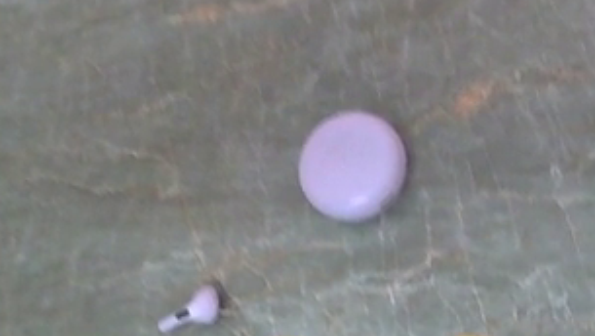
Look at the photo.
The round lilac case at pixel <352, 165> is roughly 0.049 m across.
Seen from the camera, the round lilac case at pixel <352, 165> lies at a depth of 0.333 m.
